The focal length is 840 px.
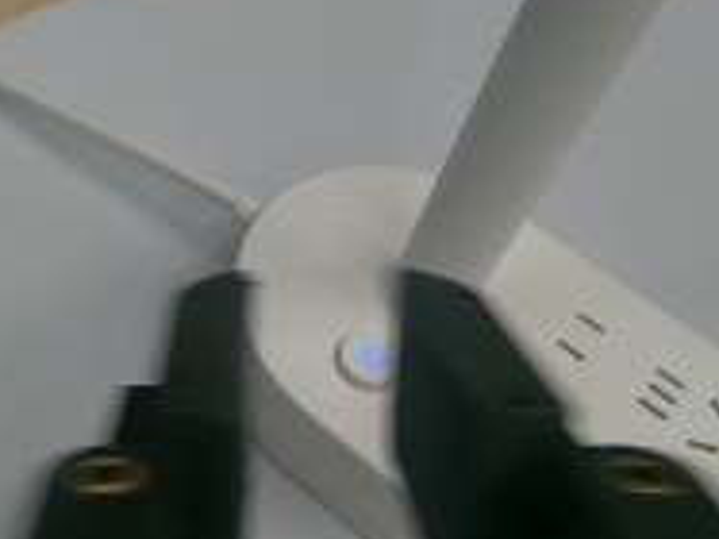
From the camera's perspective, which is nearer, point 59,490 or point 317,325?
point 59,490

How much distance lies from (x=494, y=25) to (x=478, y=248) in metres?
0.208

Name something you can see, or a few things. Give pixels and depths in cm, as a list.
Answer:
- blue light (367, 359): 20.2 cm

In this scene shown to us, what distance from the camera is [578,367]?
22.3 centimetres

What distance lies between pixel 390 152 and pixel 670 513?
0.803 feet

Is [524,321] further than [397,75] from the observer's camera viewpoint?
No

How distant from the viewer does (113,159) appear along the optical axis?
26.5 cm

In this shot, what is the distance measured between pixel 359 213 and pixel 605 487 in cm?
16.9

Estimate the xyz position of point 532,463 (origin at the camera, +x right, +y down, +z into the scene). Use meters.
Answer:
(0.015, 0.018, 0.078)

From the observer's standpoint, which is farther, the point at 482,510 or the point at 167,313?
the point at 167,313

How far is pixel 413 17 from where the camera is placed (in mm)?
364

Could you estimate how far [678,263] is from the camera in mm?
308

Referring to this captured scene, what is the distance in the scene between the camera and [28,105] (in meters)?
0.270

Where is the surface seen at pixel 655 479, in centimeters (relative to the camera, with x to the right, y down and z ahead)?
(2.4, 1.8, 7.3)

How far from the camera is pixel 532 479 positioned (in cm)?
7.8

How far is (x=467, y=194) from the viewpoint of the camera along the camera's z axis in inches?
7.30

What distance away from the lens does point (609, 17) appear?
0.493ft

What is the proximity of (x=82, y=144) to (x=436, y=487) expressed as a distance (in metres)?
0.211
